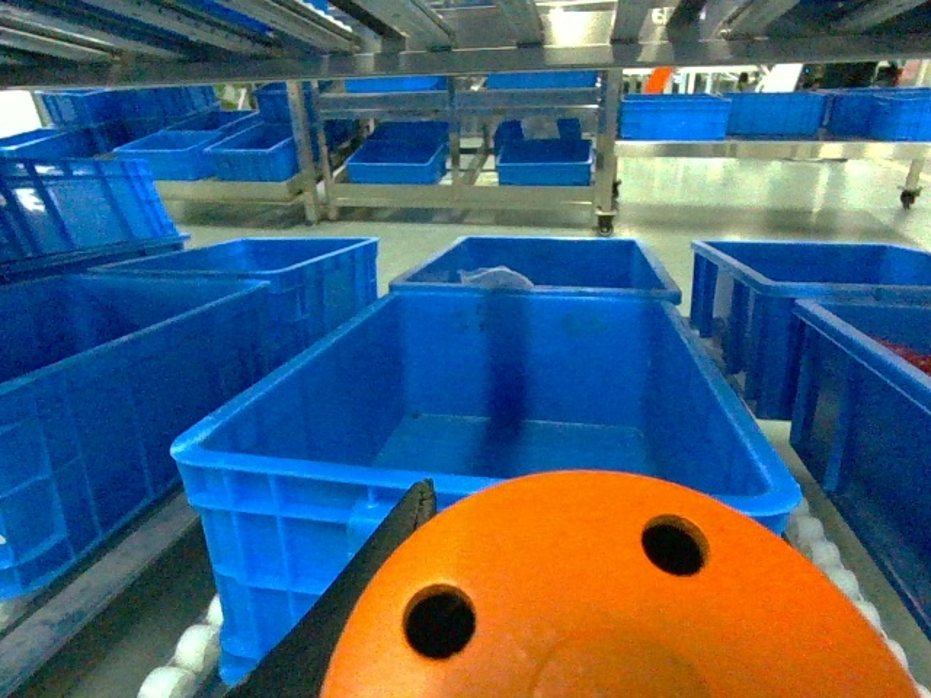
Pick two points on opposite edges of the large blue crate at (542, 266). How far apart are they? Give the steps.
Real size ≈ 34.3 cm
Endpoints: (426, 261), (666, 272)
Size in pixels = √((666 - 426)² + (272 - 261)²) = 240 px
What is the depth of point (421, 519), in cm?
10.1
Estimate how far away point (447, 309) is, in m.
0.684
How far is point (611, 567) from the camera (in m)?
0.069
